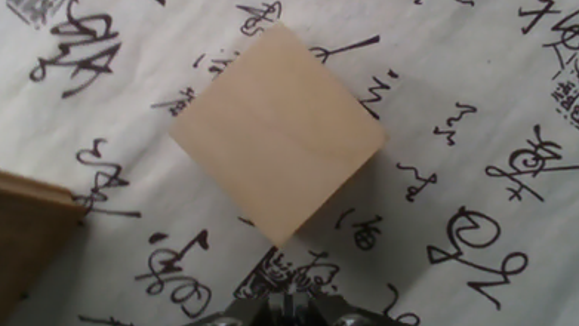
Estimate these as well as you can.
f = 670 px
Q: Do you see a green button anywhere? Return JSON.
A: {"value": false}
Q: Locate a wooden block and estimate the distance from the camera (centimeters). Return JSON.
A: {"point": [277, 135], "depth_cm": 24.6}
